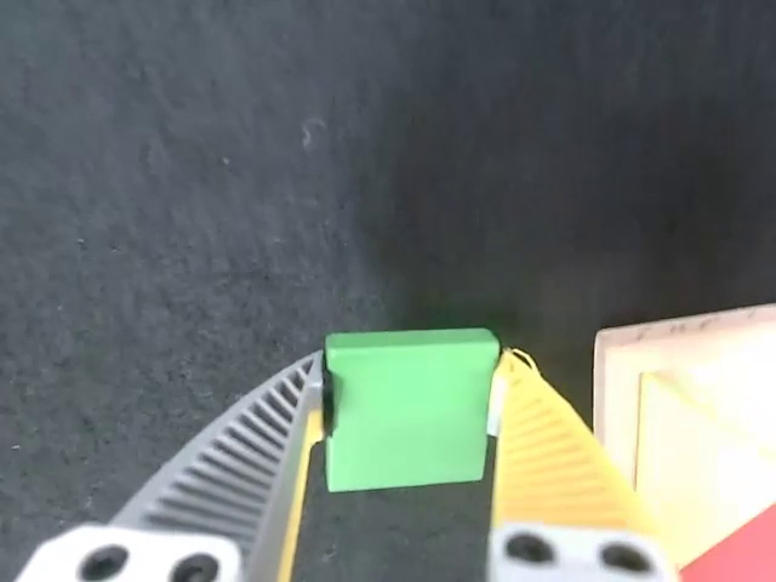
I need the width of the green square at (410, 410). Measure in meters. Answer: 0.036 m
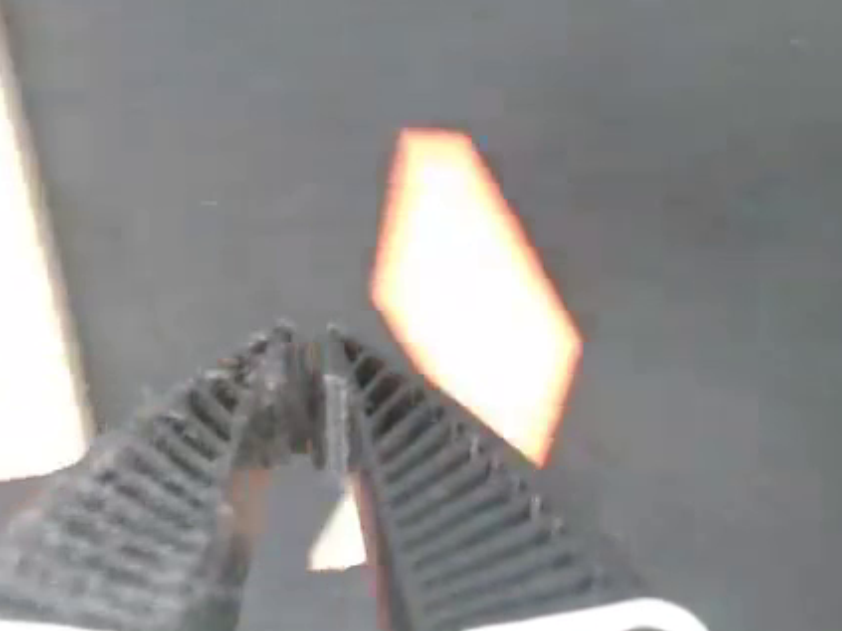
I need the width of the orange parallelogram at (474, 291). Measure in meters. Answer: 0.034 m
